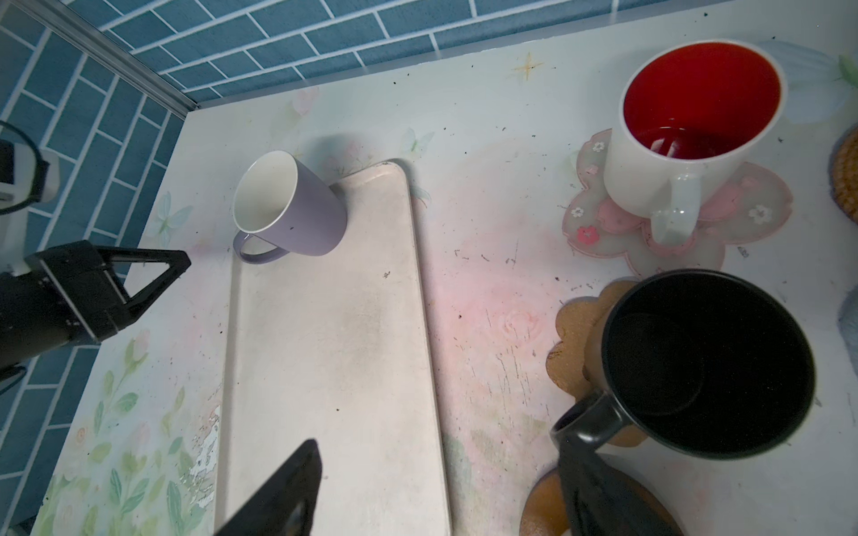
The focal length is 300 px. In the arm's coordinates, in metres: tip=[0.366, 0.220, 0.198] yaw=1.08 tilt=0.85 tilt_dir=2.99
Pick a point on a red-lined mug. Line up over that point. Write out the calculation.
Red-lined mug: at (696, 121)
Going straight down, the gripper lands at: (511, 410)
Gap right in the image ~ 0.163 m
Gap up in the image ~ 0.205 m
Image right, in the arm's axes = (cos(yaw), sin(yaw)) = (cos(1.08), sin(1.08)) = (0.471, 0.882)
Image up, in the arm's axes = (-sin(yaw), cos(yaw)) = (-0.882, 0.471)
Move = gap right * image right + gap up * image up = 0.163 * (0.471, 0.882) + 0.205 * (-0.882, 0.471) = (-0.104, 0.240) m
New position = tip + move = (0.366, 0.220) + (-0.104, 0.240) = (0.262, 0.460) m
Length of the move = sqrt((-0.104)**2 + 0.240**2) = 0.262 m
Already lined up (within 0.02 m)? 0.262 >= 0.02, so no
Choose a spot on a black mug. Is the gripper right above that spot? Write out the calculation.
Black mug: at (705, 362)
Going straight down, the gripper lands at: (511, 410)
Gap right in the image ~ 0.138 m
Gap up in the image ~ 0.035 m
Image right, in the arm's axes = (cos(yaw), sin(yaw)) = (cos(1.08), sin(1.08)) = (0.471, 0.882)
Image up, in the arm's axes = (-sin(yaw), cos(yaw)) = (-0.882, 0.471)
Move = gap right * image right + gap up * image up = 0.138 * (0.471, 0.882) + 0.035 * (-0.882, 0.471) = (0.034, 0.138) m
New position = tip + move = (0.366, 0.220) + (0.034, 0.138) = (0.400, 0.358) m
Length of the move = sqrt(0.034**2 + 0.138**2) = 0.142 m
Lined up (within 0.02 m)? 0.142 >= 0.02, so no
